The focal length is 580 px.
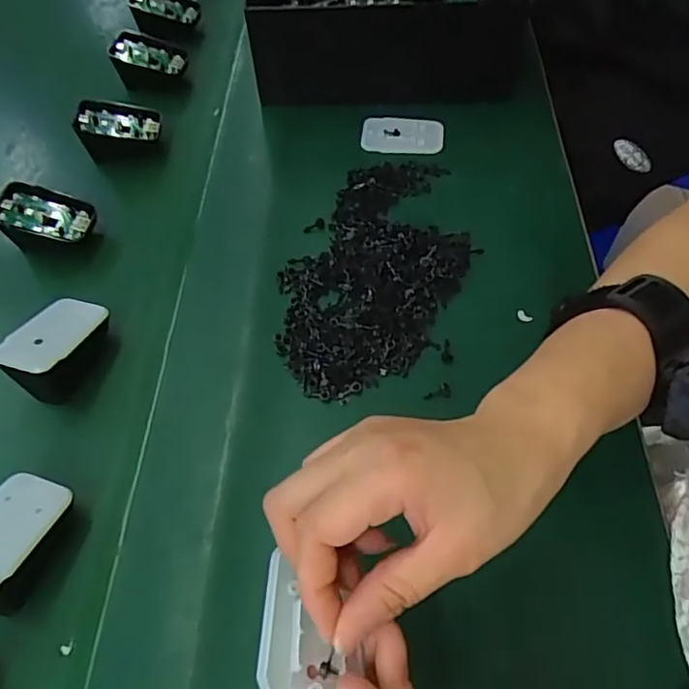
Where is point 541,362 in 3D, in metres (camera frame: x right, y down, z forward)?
(0.094, 0.009, 0.278)

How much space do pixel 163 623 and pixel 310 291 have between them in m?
0.223

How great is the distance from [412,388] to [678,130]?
52.3cm

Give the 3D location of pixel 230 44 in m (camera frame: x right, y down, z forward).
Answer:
(-0.121, -0.319, 0.617)

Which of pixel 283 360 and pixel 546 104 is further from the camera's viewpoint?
pixel 546 104

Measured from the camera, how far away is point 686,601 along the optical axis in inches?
11.29

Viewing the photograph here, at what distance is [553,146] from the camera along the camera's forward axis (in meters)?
0.485

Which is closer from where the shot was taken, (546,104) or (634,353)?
(634,353)

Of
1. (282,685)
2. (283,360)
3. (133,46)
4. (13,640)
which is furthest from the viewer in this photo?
(133,46)

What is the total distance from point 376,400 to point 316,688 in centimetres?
18.0

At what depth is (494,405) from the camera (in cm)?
26.0

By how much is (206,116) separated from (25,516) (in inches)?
14.99

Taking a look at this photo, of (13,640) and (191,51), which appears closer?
(13,640)

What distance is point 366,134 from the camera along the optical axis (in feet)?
1.649

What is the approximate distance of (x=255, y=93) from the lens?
524mm

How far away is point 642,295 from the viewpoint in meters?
0.290

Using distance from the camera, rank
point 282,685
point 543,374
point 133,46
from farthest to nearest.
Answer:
point 133,46
point 543,374
point 282,685

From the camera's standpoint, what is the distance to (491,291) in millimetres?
434

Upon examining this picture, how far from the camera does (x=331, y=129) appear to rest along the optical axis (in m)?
0.513

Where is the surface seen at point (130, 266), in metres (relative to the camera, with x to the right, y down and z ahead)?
(-0.170, -0.062, 0.461)

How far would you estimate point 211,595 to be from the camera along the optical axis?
309 millimetres

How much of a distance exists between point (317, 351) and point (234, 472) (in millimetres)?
95

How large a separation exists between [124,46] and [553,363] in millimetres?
490
